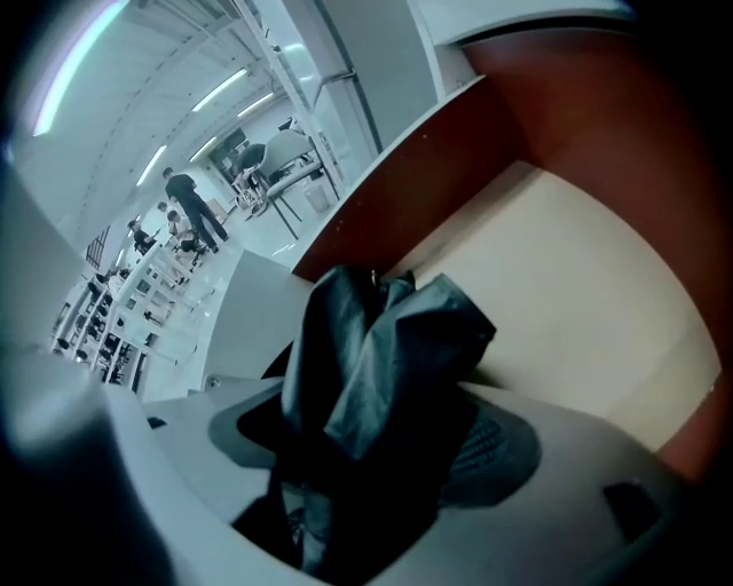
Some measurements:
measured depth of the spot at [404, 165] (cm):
12
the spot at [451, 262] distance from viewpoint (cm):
15
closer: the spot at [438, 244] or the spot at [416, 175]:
spot at [416, 175]
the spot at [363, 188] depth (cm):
13
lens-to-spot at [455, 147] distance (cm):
12
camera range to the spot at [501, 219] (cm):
13
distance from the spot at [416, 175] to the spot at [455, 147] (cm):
5
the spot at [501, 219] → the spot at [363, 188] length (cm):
13
